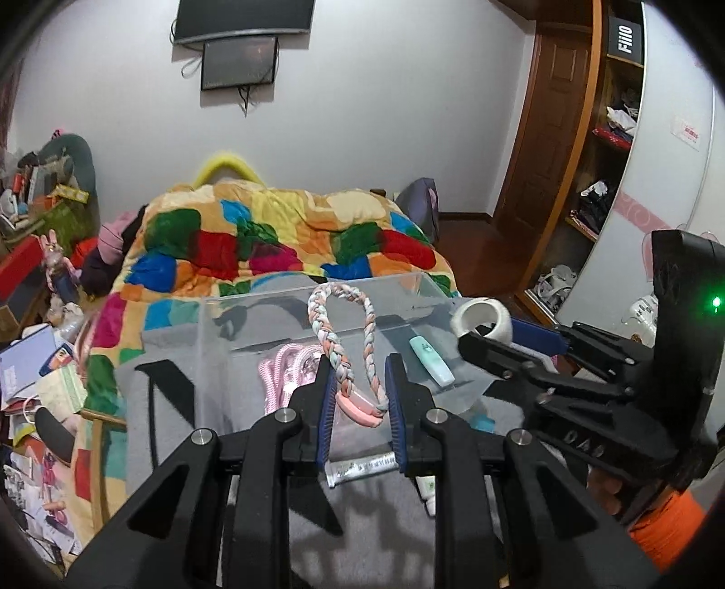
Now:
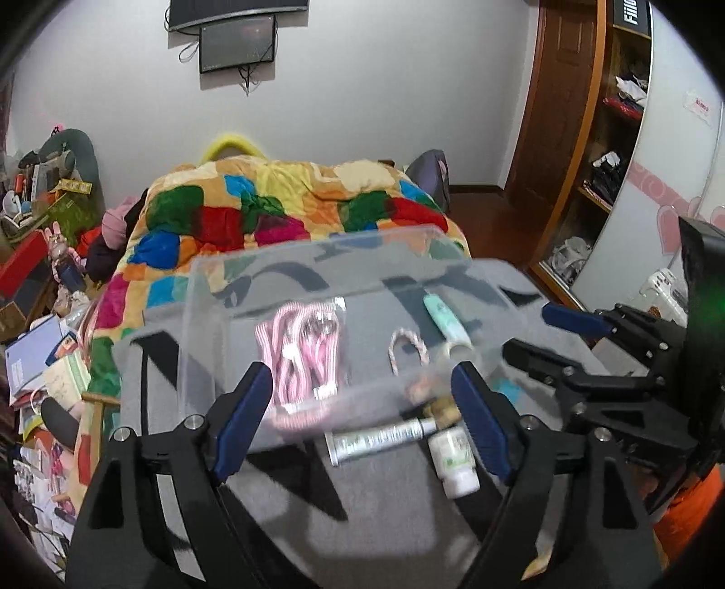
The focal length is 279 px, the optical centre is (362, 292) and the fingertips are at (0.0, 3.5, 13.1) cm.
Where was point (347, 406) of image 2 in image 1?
[342, 436]
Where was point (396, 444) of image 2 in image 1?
[385, 469]
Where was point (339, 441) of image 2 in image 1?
[335, 467]
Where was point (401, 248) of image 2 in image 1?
[391, 285]
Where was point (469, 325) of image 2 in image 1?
[452, 363]
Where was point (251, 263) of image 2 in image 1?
[246, 293]
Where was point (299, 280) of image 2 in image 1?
[294, 315]
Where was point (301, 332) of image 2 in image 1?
[300, 370]
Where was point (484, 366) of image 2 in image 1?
[464, 402]
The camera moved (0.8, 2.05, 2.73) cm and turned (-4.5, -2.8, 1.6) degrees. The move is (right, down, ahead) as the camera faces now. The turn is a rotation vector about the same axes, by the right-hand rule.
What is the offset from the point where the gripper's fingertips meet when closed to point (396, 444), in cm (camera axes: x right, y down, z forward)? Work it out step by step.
Match in image 1: (385, 469)
Lens distortion: too large to triangulate
Estimated depth ≈ 18.5 cm
Right of the camera ≈ 2.6 cm
Down from the camera ≈ 11.3 cm
Offset = (right, down, depth) − fingertips = (2.6, 11.3, 18.5) − (0.0, 3.5, 13.1) = (2.6, 7.8, 5.4) cm
If I closed now, would that point be between the fingertips? no
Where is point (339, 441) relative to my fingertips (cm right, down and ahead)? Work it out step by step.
Match in image 1: (335, 467)
Lens distortion: too large to triangulate
Estimated depth ≈ 18.3 cm
Right of the camera ≈ -1.7 cm
Down from the camera ≈ 10.9 cm
Offset = (right, down, depth) − fingertips = (-1.7, 10.9, 18.3) − (0.0, 3.5, 13.1) = (-1.7, 7.4, 5.2) cm
If I closed now, would that point be between the fingertips? no
